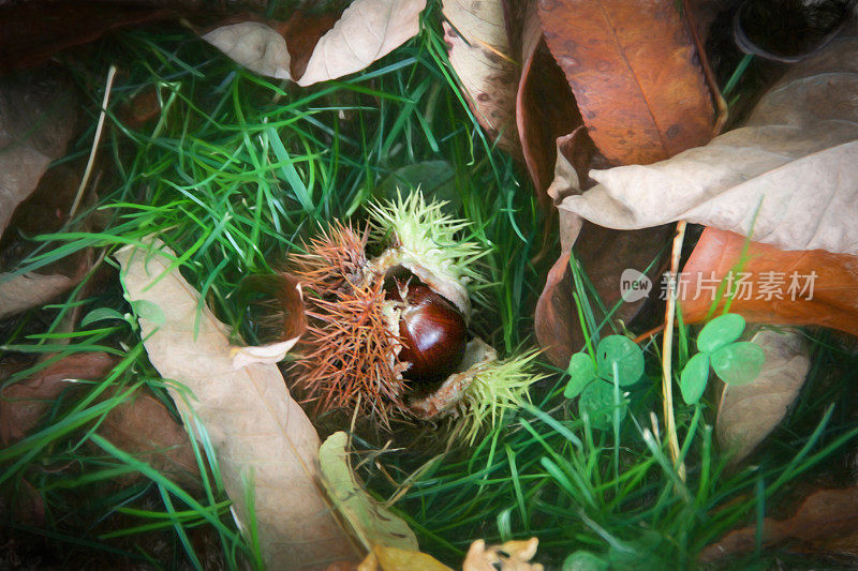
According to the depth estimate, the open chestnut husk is 8.5 in from the camera.
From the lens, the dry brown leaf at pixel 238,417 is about 8.4 in away.
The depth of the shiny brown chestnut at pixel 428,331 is 8.5 in.
